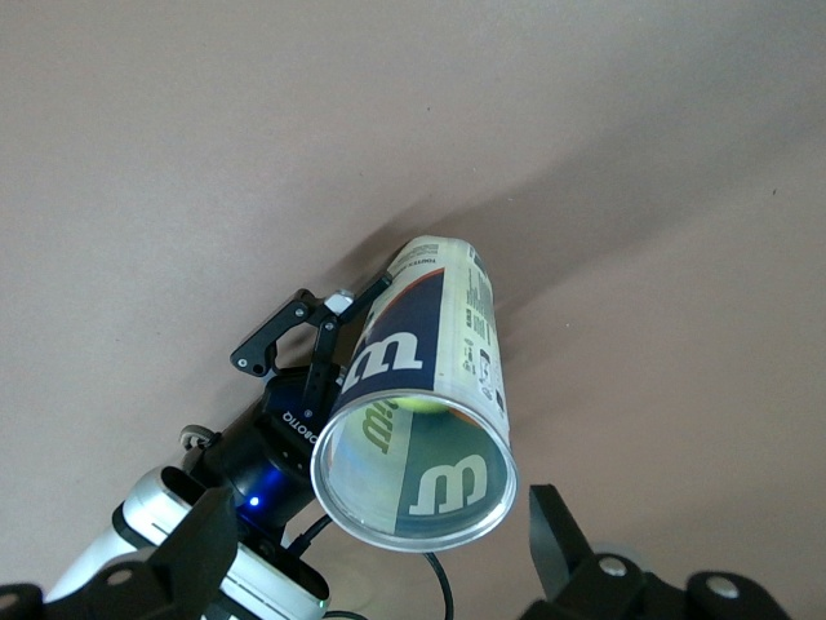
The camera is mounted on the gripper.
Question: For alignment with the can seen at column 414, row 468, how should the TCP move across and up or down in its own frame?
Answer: Right by 11mm, down by 24mm.

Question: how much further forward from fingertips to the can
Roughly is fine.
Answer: Approximately 74mm.

